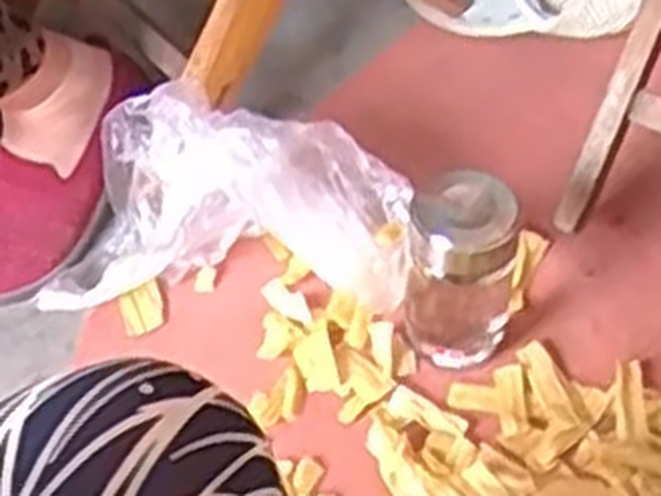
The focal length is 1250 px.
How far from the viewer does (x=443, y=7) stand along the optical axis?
119.3 cm

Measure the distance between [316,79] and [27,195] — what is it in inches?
12.73

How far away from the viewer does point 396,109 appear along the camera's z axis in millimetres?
1124

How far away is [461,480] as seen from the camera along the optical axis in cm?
88.6

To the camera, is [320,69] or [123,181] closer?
[123,181]

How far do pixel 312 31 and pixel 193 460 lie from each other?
2.773 ft

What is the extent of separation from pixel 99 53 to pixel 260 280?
0.729 ft

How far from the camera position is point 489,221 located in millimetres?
856

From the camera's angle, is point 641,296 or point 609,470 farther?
point 641,296

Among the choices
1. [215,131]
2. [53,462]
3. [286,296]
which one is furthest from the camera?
[286,296]

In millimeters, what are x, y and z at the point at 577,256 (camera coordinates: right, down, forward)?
(198, 6, 1029)

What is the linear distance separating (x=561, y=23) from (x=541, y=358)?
1.127ft

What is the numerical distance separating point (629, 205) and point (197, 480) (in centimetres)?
74.6

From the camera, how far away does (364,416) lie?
923 millimetres

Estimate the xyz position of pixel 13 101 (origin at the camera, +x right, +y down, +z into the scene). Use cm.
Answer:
(-24.2, -11.2, 94.1)

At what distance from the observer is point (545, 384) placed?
941 millimetres

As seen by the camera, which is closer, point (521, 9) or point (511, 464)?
point (511, 464)

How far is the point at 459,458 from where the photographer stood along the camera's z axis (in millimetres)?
899

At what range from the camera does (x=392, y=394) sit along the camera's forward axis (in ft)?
3.058

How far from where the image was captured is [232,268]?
100.7 cm

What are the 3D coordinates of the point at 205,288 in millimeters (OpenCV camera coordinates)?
(-99, 32, 999)

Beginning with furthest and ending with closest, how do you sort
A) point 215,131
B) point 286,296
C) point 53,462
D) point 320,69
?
1. point 320,69
2. point 286,296
3. point 215,131
4. point 53,462

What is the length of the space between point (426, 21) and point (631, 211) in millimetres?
311
